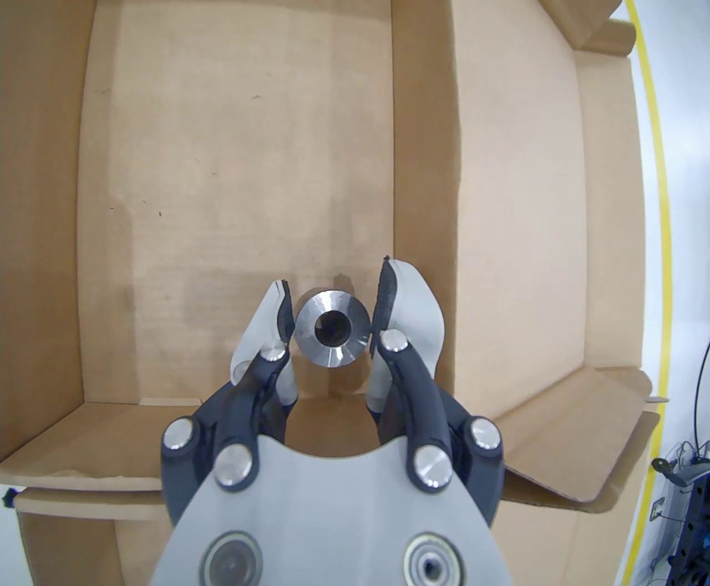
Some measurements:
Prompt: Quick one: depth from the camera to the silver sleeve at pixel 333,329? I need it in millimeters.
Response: 132 millimeters

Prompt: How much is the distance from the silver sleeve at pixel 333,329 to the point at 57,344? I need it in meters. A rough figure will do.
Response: 0.16 meters

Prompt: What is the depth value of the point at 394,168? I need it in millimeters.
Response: 186 millimeters

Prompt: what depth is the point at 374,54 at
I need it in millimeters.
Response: 181 millimeters

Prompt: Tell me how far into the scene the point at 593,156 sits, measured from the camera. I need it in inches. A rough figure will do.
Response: 9 inches

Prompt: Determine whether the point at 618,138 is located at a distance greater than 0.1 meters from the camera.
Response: Yes

